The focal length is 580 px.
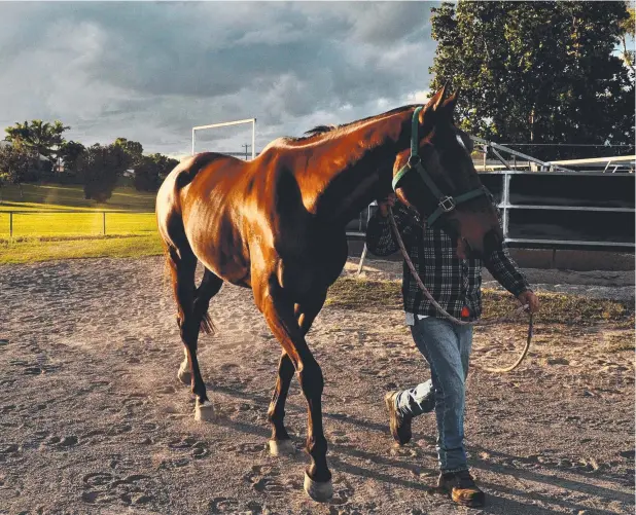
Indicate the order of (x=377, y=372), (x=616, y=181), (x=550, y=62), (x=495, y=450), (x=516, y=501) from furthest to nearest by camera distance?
(x=550, y=62) > (x=616, y=181) > (x=377, y=372) > (x=495, y=450) > (x=516, y=501)

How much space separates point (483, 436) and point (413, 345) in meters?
2.20

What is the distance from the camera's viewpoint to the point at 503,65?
18297mm

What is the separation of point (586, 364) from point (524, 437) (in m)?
1.94

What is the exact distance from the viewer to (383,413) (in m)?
4.00

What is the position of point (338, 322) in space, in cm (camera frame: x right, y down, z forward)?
(24, 76, 684)

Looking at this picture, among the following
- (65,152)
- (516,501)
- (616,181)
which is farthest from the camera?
(65,152)

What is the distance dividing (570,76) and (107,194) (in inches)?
1051

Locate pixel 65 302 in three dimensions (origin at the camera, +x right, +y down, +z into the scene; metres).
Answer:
(-3.44, 0.62, 7.91)

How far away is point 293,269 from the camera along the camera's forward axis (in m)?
3.00

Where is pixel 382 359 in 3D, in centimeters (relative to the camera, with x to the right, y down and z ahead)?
(59, 93, 532)

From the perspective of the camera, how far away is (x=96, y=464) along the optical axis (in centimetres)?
316

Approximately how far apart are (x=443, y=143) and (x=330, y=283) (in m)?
1.07

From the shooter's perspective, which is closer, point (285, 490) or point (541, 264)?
point (285, 490)

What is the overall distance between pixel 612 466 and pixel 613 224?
768 cm

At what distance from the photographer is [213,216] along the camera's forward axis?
3.82 meters

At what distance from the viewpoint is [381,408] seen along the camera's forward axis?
4.10 m

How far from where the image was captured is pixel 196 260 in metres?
4.67

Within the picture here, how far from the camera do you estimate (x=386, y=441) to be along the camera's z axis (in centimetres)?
355

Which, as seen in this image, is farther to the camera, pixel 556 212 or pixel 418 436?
pixel 556 212

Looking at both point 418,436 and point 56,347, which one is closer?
point 418,436

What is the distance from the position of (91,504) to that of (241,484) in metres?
0.71

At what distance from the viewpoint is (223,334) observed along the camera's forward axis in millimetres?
6277
